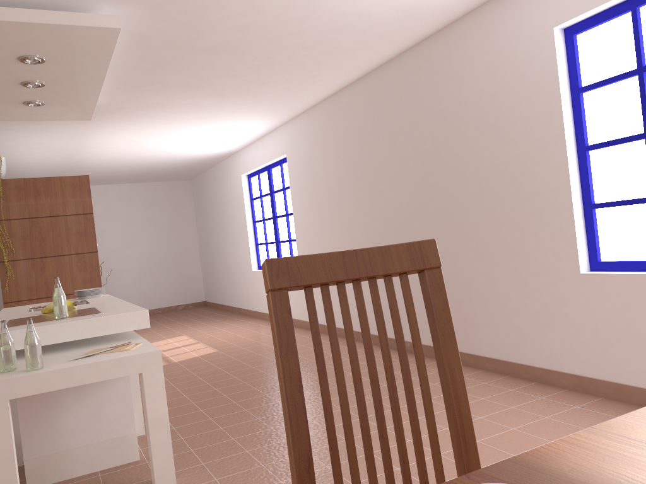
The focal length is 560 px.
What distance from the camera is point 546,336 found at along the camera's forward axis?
3.52 metres

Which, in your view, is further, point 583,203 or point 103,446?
point 583,203

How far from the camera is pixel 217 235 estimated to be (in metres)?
9.79

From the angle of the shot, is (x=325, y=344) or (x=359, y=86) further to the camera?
(x=325, y=344)

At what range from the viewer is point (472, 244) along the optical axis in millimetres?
4039

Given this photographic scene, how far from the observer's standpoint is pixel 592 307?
3.20 metres

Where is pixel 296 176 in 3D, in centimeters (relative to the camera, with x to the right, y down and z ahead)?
(-32, -78, 661)

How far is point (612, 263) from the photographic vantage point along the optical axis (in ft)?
10.3

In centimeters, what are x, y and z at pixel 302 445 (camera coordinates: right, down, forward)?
(-3, 33, 92)

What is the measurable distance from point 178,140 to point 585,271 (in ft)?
17.1

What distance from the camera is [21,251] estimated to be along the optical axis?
548 cm

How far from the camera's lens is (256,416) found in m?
3.55

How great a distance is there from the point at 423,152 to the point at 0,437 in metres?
3.36

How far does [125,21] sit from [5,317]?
203 centimetres

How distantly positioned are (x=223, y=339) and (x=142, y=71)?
3.50 metres

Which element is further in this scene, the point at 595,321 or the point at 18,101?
the point at 18,101

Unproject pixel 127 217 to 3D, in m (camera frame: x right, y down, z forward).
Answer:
(-3.64, -0.45, 10.44)

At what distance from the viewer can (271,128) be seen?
6.94m

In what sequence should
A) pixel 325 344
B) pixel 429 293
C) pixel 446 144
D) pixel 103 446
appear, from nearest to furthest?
1. pixel 429 293
2. pixel 103 446
3. pixel 446 144
4. pixel 325 344

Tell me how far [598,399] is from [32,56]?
3.85 meters

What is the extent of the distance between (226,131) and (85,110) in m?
2.29

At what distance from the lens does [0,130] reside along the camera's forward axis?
18.1 feet

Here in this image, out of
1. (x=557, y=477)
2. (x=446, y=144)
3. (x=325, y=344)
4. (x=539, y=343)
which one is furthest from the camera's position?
(x=325, y=344)
